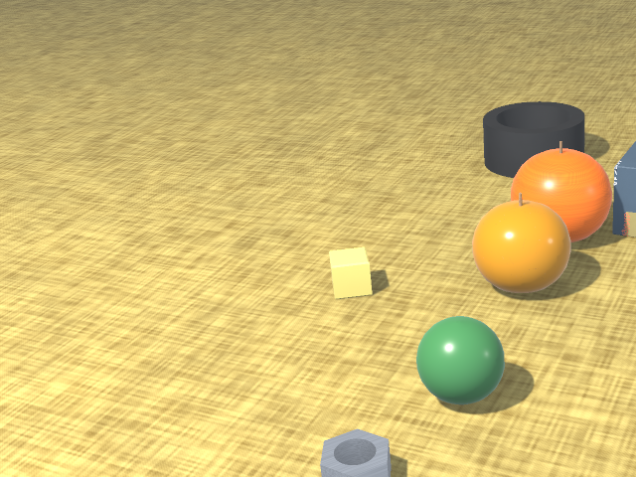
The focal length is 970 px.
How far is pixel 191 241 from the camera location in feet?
2.990

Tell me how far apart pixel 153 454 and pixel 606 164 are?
1.894 feet

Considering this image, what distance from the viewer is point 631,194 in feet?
2.655

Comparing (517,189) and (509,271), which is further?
(517,189)

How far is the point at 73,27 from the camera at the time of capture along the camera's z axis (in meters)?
1.891

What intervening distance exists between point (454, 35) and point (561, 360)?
96.1 cm

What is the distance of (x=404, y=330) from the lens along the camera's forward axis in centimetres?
72.4

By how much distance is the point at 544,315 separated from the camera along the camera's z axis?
0.722m

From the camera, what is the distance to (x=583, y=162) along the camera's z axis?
79.5 centimetres

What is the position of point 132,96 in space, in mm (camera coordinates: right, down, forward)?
(-263, -201, 1392)

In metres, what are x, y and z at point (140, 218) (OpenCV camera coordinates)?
(-0.177, -0.020, 0.977)

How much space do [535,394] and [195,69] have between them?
99.8 cm

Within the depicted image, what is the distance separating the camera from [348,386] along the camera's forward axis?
665mm

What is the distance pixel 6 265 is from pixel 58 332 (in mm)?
159

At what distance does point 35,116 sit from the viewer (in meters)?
1.349
